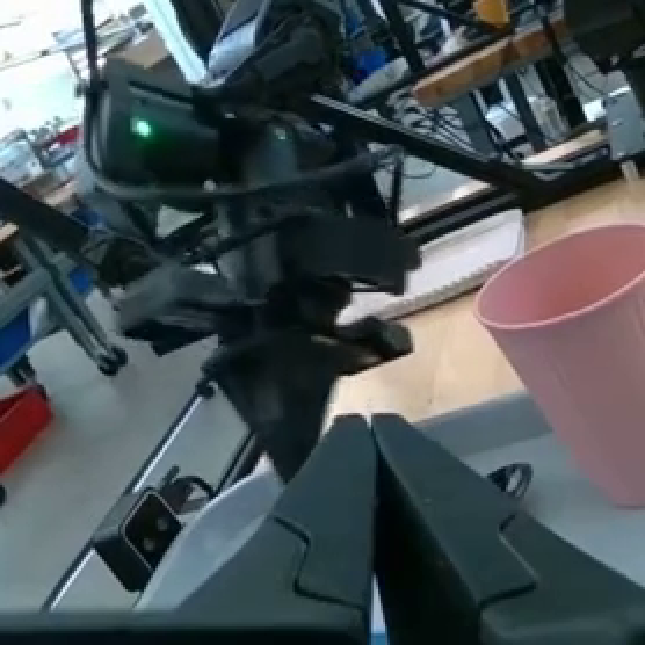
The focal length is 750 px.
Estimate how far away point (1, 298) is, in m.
3.697
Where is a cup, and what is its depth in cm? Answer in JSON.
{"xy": [632, 444], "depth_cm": 31.1}
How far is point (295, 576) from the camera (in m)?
0.060
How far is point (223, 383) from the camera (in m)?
0.398
